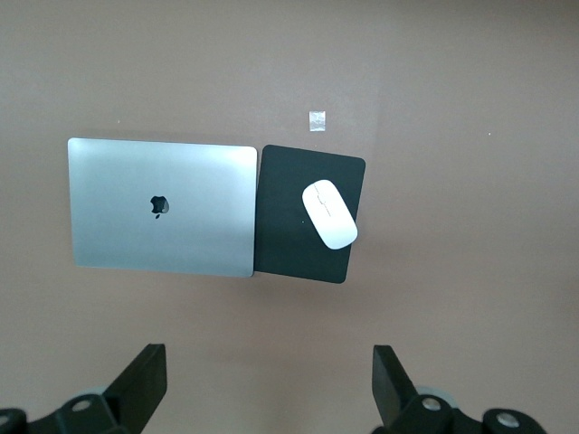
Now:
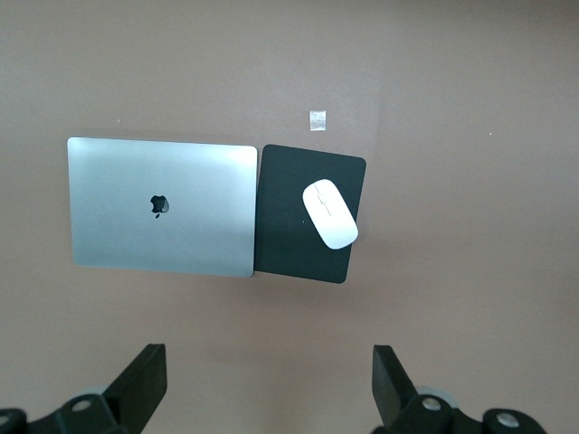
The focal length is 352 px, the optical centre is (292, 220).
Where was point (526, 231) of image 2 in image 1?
[526, 232]
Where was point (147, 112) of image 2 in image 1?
[147, 113]
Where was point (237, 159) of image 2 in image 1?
[237, 160]
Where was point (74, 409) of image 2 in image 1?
on the gripper
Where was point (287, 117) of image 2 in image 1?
[286, 118]
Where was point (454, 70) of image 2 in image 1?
[453, 70]
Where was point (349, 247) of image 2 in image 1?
[349, 247]
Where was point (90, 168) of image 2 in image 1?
[91, 169]
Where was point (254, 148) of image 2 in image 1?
[254, 149]
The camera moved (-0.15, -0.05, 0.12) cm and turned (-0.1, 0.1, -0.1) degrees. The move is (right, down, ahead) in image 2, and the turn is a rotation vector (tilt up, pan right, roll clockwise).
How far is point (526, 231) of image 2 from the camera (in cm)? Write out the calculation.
Same point in image 1: (526, 232)
Lens distortion: small
Without the rotation = (526, 232) rotated by (0.1, -0.1, 0.1) degrees = (525, 232)
Disparity in x = 525 - 526 = -1 px, too small to triangulate
Depth by eye ~ 55.4 cm
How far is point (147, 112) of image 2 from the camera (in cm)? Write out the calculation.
Same point in image 1: (147, 113)
Lens distortion: small
Without the rotation = (147, 113) rotated by (0.1, -0.1, 0.1) degrees = (146, 112)
Disparity in x = 146 - 147 = -1 px, too small to triangulate
Depth by eye ~ 54.8 cm
